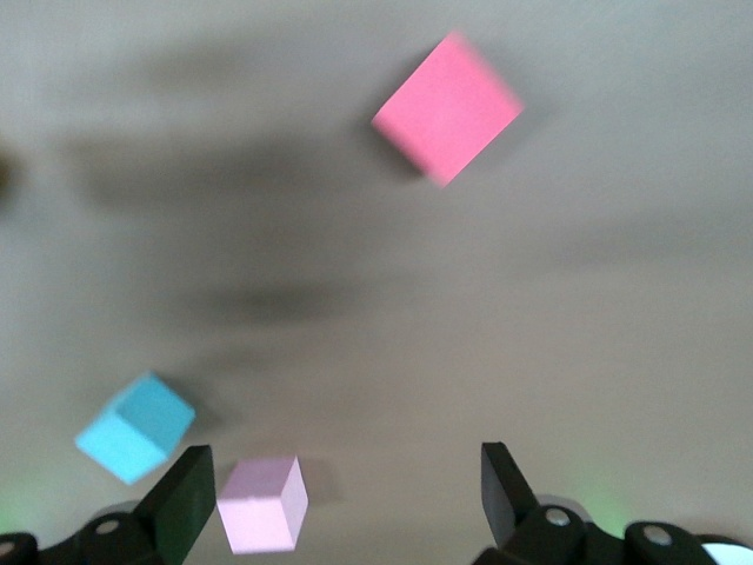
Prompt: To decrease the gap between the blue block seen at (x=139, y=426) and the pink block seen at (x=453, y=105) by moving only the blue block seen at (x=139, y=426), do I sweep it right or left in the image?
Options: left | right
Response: right

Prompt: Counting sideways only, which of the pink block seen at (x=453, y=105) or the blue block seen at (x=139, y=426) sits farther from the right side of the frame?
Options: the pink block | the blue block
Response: the blue block

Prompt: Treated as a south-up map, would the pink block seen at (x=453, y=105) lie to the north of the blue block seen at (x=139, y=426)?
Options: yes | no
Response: no

